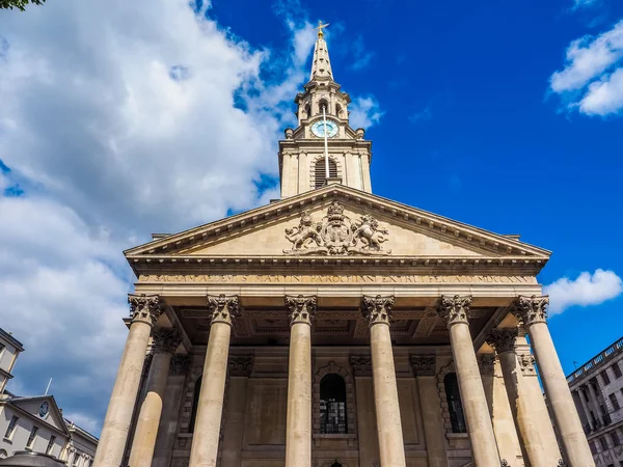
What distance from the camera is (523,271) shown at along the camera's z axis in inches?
864

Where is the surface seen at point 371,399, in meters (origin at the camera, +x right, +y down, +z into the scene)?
(3.35, 9.29, 25.25)

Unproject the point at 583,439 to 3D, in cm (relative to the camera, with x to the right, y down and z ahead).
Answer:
(1063, 807, 1762)

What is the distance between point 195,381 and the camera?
2602cm

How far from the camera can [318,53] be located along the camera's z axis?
178 ft

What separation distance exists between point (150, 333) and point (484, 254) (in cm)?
1666

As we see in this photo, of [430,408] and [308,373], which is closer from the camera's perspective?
[308,373]

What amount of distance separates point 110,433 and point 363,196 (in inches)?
630

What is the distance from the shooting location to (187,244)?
74.0ft

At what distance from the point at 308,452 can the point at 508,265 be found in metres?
12.8

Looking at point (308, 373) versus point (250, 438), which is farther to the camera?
point (250, 438)

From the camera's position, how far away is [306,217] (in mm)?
23812

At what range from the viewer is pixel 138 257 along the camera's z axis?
71.4ft

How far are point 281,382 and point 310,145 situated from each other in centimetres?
2348

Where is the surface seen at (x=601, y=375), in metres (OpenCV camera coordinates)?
(29.06, 14.19, 45.06)

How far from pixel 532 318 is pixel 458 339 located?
3814mm

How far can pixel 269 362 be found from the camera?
87.9ft

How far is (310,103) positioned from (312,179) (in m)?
11.4

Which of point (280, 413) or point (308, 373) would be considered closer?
point (308, 373)

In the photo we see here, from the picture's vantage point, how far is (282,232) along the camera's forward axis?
2336 centimetres

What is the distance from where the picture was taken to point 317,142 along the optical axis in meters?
42.2
